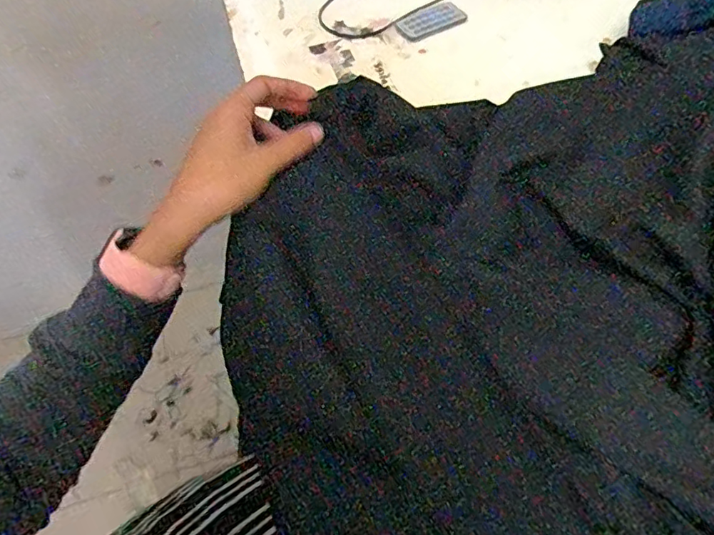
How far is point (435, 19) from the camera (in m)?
0.642
